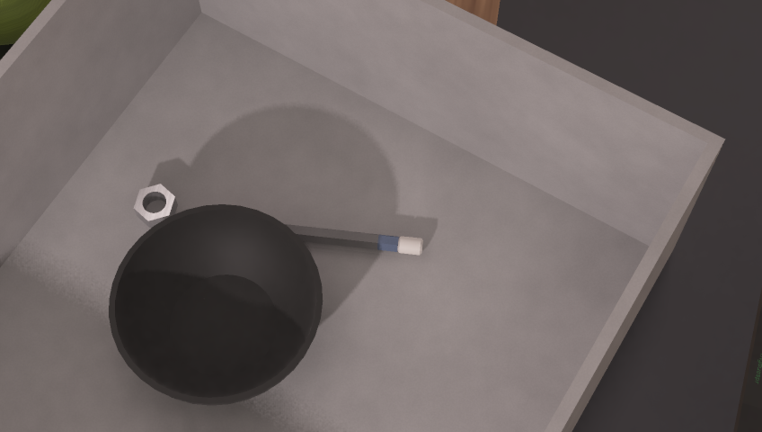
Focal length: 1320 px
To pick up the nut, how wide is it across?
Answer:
2.1cm
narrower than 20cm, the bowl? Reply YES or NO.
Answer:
YES
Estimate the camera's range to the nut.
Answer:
69.8cm
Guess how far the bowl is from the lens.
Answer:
67.3cm
